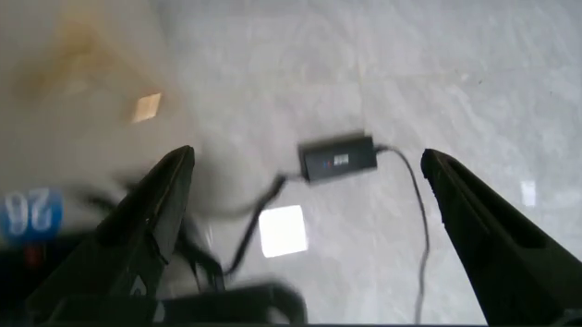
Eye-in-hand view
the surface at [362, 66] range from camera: 84.6 cm.
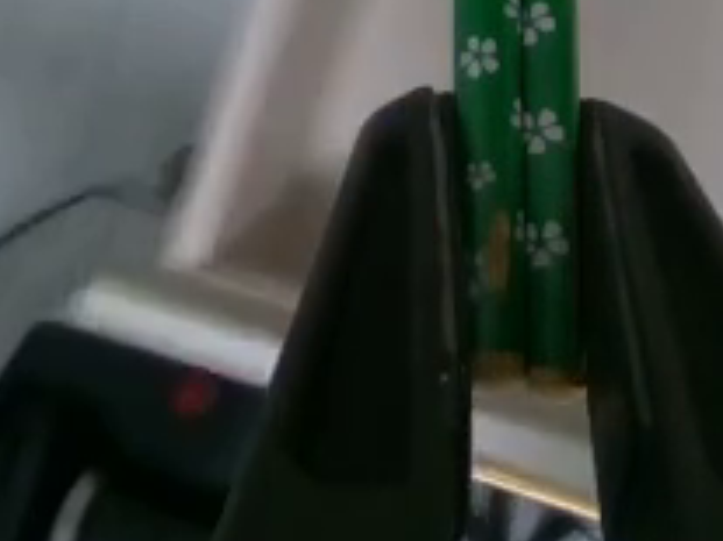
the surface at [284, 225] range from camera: 63.6 cm.
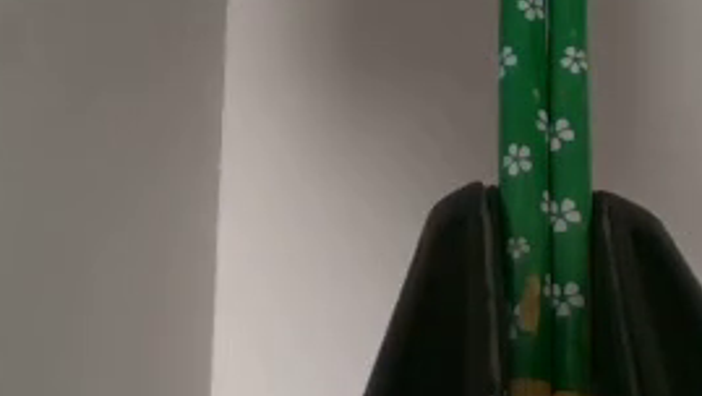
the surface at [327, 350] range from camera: 24.1 cm.
